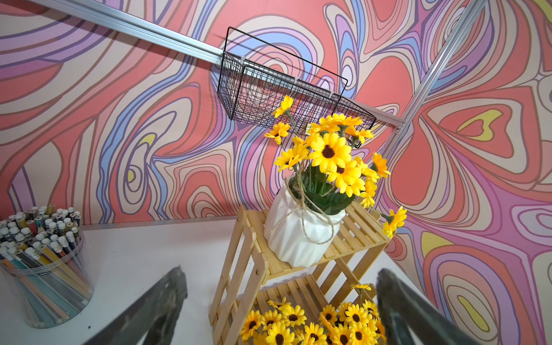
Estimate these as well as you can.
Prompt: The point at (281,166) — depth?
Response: That's 7.8 inches.

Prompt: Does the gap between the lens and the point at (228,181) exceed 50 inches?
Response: no

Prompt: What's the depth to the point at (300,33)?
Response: The depth is 19.9 inches.

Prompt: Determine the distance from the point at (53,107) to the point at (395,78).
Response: Roughly 37.6 inches.

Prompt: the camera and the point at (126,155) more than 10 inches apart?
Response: yes

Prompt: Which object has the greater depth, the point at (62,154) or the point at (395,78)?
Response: The point at (395,78) is further away.

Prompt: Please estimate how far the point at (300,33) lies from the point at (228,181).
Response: It's about 17.6 inches.

